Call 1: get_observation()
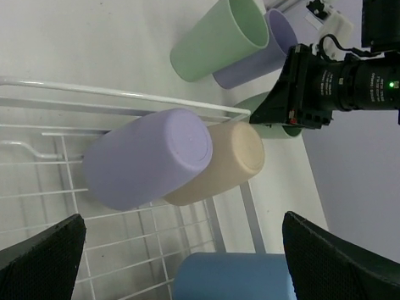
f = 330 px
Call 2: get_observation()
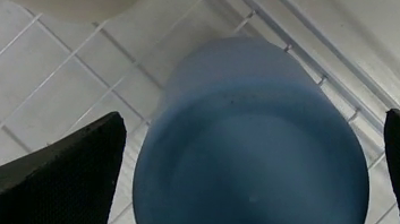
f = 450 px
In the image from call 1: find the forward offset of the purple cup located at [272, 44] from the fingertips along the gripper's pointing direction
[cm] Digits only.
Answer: 37.2
